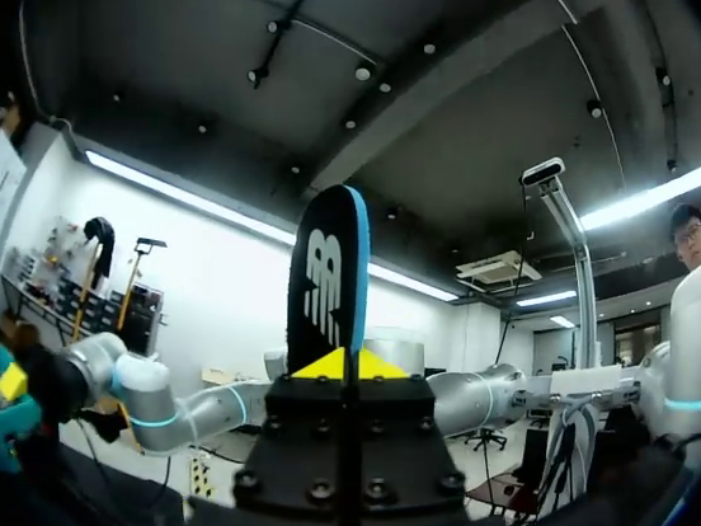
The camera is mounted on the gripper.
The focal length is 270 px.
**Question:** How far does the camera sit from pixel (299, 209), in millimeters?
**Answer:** Around 3198 millimeters.

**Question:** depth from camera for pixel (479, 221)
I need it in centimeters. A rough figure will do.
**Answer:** Around 335 centimeters.

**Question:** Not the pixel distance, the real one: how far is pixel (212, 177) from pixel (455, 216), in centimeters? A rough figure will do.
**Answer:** Around 313 centimeters.

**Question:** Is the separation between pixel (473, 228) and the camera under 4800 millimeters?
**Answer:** Yes.

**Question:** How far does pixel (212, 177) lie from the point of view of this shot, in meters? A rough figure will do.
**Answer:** Around 2.72 meters.

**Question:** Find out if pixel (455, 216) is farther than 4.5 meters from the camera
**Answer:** No.

